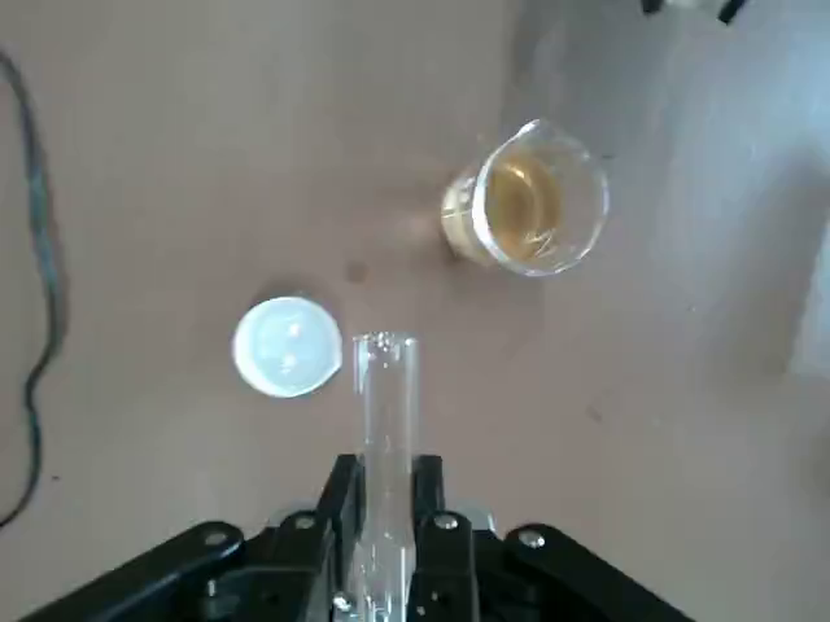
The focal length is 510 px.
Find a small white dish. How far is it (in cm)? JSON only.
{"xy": [288, 346], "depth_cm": 33.3}
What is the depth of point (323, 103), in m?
0.333
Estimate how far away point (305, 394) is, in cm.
36.0
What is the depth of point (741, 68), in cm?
39.5
